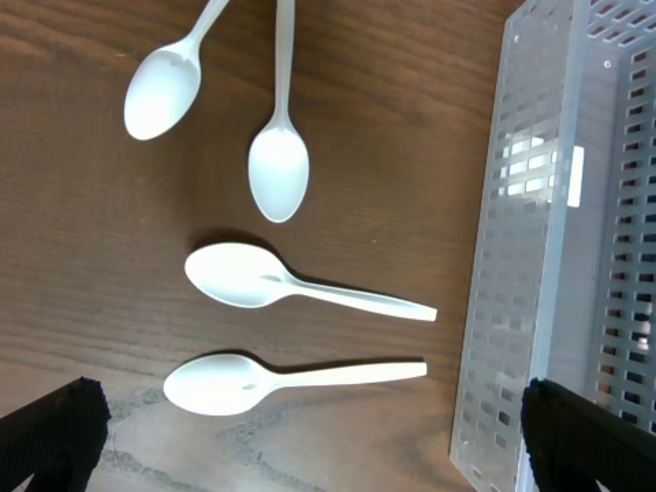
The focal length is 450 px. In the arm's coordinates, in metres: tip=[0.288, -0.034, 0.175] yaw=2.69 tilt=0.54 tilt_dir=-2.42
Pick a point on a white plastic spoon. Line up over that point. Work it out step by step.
White plastic spoon: pixel (164, 84)
Spot straight below the gripper: (240, 311)
Error right in the picture ≈ -0.048 m
Error up in the picture ≈ 0.136 m
Picture right, in the arm's axes = (cos(yaw), sin(yaw)) = (cos(2.69), sin(2.69)) = (-0.900, 0.436)
Picture up, in the arm's axes = (-sin(yaw), cos(yaw)) = (-0.436, -0.900)
Move = error right * picture right + error up * picture up = -0.048 * (-0.900, 0.436) + 0.136 * (-0.436, -0.900) = (-0.016, -0.143) m
New position = tip + move = (0.288, -0.034) + (-0.016, -0.143) = (0.272, -0.177) m
Length of the move = sqrt((-0.016)^2 + (-0.143)^2) = 0.144 m
Lined up to begin with (within 0.02 m)? 0.144 >= 0.02, so no
